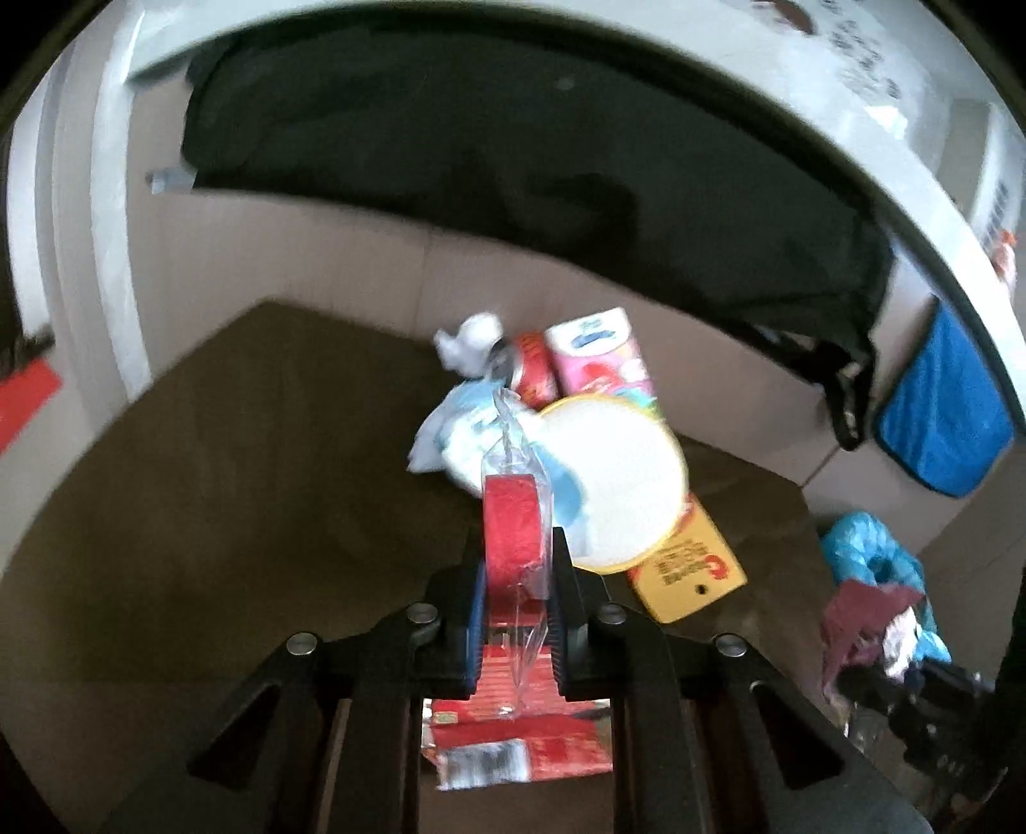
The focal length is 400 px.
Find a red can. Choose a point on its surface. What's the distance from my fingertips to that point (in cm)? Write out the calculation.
Where the fingertips would meet: at (514, 536), depth ≈ 13.1 cm
Red can: at (521, 360), depth ≈ 24.5 cm
Ahead = object depth − fingertip depth = 24.5 − 13.1 = 11.4 cm
Right of the fingertips ≈ 0.4 cm
Down from the fingertips ≈ -8.0 cm
Total distance = √(ahead² + right² + down²) = √(11.4² + 0.4² + (-8.0)²) = 13.9 cm
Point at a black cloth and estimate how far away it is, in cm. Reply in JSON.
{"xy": [529, 137], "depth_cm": 20.2}
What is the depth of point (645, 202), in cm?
21.6
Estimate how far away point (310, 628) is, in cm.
14.1
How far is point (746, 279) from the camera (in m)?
0.238
